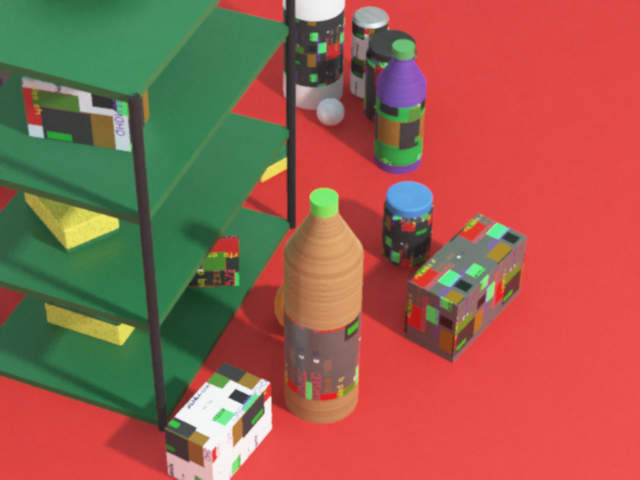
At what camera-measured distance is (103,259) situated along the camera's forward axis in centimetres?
177.0

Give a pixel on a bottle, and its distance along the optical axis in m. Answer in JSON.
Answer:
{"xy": [400, 112], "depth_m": 2.082}

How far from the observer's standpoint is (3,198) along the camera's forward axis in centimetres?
210.8

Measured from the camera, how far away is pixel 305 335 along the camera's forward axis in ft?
5.63

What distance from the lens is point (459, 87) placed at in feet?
7.58

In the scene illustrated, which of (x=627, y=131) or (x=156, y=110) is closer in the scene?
(x=156, y=110)

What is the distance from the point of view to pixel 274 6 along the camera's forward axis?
2.47m

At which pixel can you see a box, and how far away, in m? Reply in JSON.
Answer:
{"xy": [219, 426], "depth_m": 1.698}

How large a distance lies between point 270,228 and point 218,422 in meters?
0.41

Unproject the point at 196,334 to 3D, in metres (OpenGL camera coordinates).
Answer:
(-0.153, -0.117, -1.901)

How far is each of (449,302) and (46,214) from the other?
1.587ft

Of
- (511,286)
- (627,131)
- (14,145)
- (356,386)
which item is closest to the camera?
(14,145)

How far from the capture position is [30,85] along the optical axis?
1.64m

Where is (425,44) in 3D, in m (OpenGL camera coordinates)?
(0.164, 0.304, -2.393)

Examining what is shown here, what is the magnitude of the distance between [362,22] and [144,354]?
618 millimetres

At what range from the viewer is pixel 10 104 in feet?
5.67

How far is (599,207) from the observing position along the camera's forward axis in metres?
2.10

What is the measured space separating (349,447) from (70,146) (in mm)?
471

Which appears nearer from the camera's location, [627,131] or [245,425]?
[245,425]
